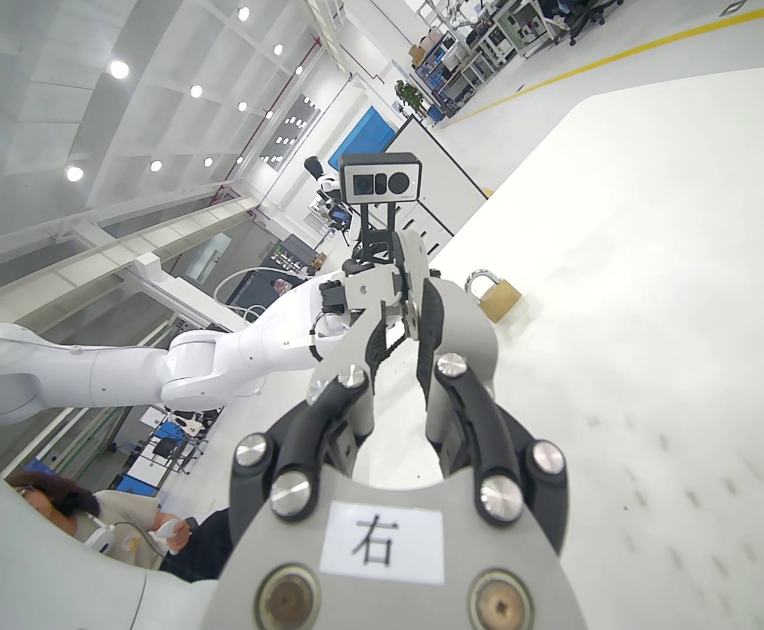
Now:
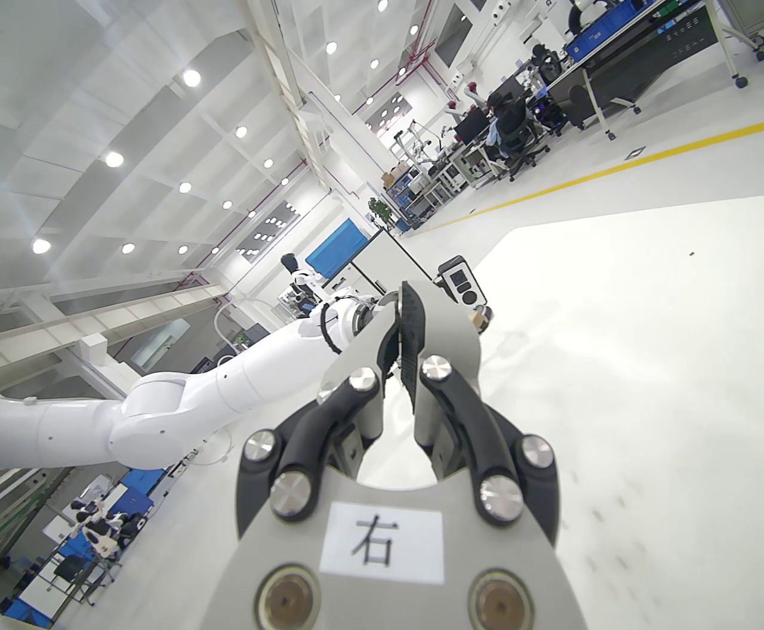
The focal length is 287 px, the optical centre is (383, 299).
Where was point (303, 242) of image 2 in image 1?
[327, 143]
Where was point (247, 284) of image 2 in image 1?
[277, 194]
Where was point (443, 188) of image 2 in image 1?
[485, 61]
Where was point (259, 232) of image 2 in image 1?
[280, 135]
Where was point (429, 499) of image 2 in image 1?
on the gripper
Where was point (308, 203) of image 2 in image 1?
[327, 95]
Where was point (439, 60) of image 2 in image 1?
out of view
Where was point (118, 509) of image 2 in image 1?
hidden
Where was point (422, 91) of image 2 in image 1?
out of view
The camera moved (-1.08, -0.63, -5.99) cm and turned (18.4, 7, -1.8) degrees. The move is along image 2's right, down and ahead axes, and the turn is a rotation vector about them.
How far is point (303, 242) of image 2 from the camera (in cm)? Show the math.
In image 1: (327, 143)
Lens distortion: small
Without the rotation = (327, 143) rotated by (-18.4, -7, 1.8) degrees = (301, 243)
Parallax in x = 301 - 303 = -2 px, too small to triangulate
Depth ≈ 660.9 cm
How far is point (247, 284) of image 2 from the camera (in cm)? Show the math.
In image 1: (277, 194)
Lens distortion: small
Without the rotation = (277, 194) rotated by (-18.4, -7, 1.8) degrees = (245, 284)
Parallax in x = 245 - 247 = -2 px, too small to triangulate
Depth ≈ 662.7 cm
